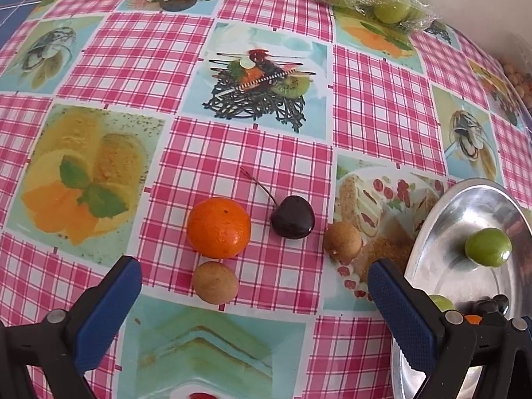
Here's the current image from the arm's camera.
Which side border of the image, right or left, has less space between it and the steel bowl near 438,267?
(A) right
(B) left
A

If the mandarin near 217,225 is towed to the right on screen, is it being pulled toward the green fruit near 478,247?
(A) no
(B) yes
B

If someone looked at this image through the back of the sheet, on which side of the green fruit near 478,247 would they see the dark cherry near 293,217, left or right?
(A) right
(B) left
A

